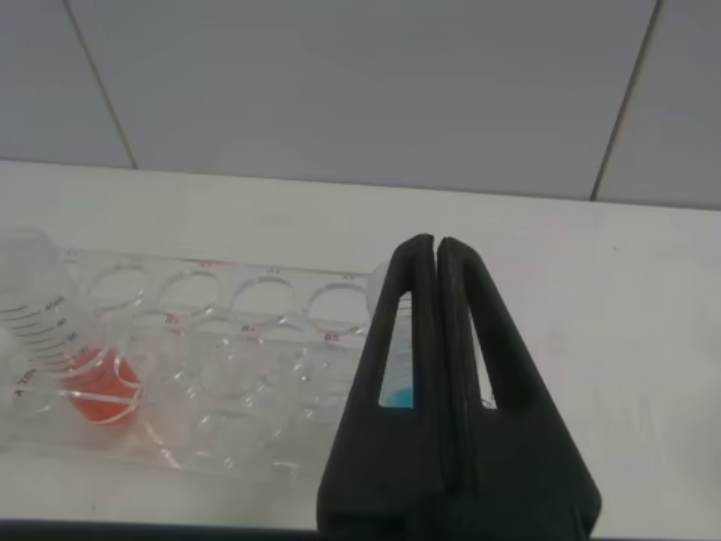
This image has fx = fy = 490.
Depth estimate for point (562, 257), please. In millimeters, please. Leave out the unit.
344
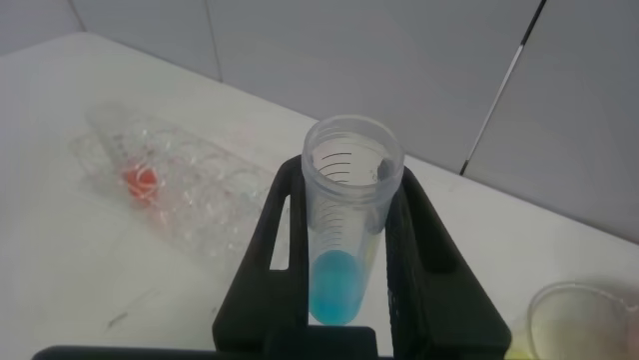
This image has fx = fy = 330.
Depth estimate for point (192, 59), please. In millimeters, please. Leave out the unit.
546
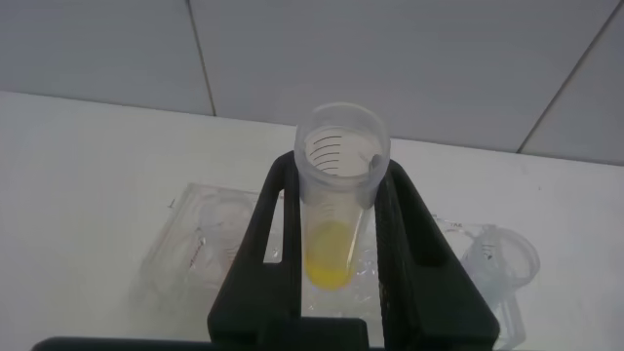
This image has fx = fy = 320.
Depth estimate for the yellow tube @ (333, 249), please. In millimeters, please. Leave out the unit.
133
